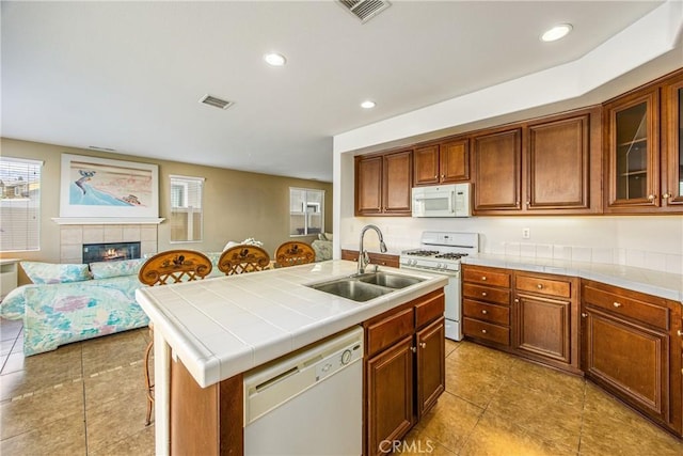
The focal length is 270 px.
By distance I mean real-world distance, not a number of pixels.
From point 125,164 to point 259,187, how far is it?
111 inches

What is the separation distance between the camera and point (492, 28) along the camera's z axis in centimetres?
177

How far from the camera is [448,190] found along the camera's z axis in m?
3.17

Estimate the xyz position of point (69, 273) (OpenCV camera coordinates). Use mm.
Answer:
(-2915, 492, 2934)

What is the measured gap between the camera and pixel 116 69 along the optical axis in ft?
7.30

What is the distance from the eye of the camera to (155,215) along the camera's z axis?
548cm

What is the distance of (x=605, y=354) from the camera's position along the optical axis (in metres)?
2.05

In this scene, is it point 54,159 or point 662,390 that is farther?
point 54,159

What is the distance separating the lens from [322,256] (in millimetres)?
6816

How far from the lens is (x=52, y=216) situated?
4473 mm

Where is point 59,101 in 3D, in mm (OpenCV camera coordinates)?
(-2912, -1299, 2820)

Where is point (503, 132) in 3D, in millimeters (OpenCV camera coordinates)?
(1673, -983, 2828)

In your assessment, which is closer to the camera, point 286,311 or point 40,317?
point 286,311

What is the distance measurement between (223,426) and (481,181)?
309 cm

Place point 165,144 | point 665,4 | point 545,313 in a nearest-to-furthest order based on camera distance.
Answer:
point 665,4, point 545,313, point 165,144

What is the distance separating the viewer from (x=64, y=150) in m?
4.56

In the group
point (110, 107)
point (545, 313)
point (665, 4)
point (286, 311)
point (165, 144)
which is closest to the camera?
point (286, 311)

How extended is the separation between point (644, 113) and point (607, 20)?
776 millimetres

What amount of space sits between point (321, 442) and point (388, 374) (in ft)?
1.51

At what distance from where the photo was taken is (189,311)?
118 cm

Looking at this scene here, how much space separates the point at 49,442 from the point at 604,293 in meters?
3.81

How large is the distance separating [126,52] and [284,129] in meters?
1.93

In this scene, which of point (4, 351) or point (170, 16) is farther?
point (4, 351)
